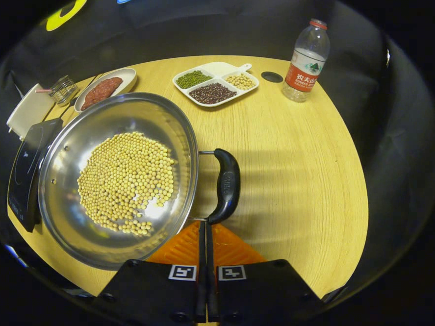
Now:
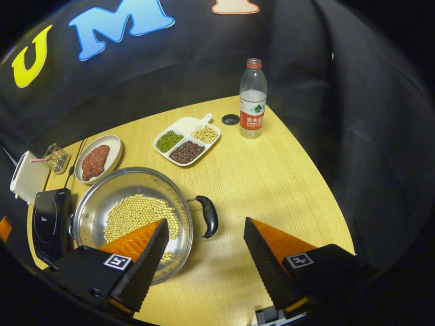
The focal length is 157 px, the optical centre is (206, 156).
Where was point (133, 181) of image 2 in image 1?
[135, 111]
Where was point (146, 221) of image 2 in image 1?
[134, 171]
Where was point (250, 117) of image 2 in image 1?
[302, 74]
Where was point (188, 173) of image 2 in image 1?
[208, 117]
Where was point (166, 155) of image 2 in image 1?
[186, 91]
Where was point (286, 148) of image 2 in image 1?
[330, 124]
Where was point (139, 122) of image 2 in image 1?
[165, 62]
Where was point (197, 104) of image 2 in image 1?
[235, 55]
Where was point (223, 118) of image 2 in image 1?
[263, 74]
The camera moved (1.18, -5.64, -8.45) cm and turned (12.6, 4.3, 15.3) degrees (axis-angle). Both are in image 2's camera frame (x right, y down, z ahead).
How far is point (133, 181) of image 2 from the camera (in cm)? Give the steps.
Same point in image 1: (135, 111)
Lens distortion: too large to triangulate
Depth ~ 31.5 cm
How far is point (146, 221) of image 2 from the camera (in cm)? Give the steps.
Same point in image 1: (134, 171)
Lens distortion: too large to triangulate
Depth ~ 29.0 cm
